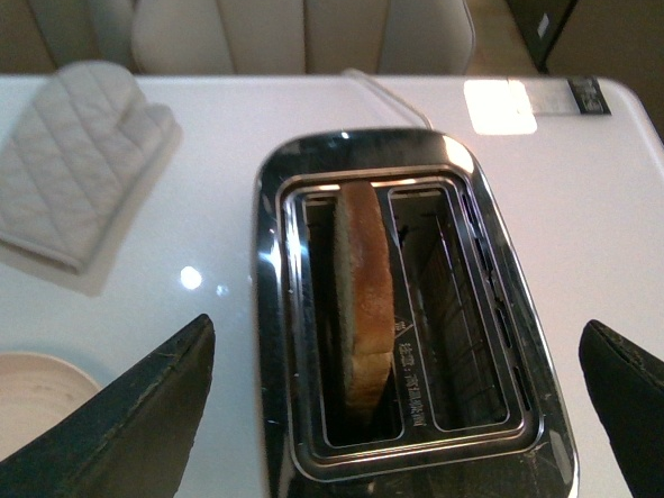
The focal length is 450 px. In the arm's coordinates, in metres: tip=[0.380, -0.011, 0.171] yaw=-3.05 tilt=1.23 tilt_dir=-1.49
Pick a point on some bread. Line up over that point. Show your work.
Bread: pixel (363, 278)
Spot straight below the gripper: (366, 473)
Error right in the picture ≈ -0.003 m
Error up in the picture ≈ 0.075 m
Picture right, in the arm's axes = (cos(yaw), sin(yaw)) = (cos(-3.05), sin(-3.05)) = (-0.996, -0.091)
Picture up, in the arm's axes = (-sin(yaw), cos(yaw)) = (0.091, -0.996)
Move = error right · picture right + error up · picture up = -0.003 · (-0.996, -0.091) + 0.075 · (0.091, -0.996) = (0.010, -0.074) m
New position = tip + move = (0.380, -0.011) + (0.010, -0.074) = (0.390, -0.085) m
Length of the move = √(0.010² + (-0.074)²) = 0.075 m
Lined up already (within 0.02 m)? 0.075 ≥ 0.02, so no
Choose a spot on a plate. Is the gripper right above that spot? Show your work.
Plate: pixel (43, 388)
Spot straight below the gripper: (366, 473)
Error right in the picture ≈ -0.267 m
Error up in the picture ≈ 0.094 m
Picture right, in the arm's axes = (cos(yaw), sin(yaw)) = (cos(-3.05), sin(-3.05)) = (-0.996, -0.091)
Picture up, in the arm's axes = (-sin(yaw), cos(yaw)) = (0.091, -0.996)
Move = error right · picture right + error up · picture up = -0.267 · (-0.996, -0.091) + 0.094 · (0.091, -0.996) = (0.274, -0.069) m
New position = tip + move = (0.380, -0.011) + (0.274, -0.069) = (0.654, -0.080) m
Length of the move = √(0.274² + (-0.069)²) = 0.283 m
Lined up (within 0.02 m)? 0.283 ≥ 0.02, so no
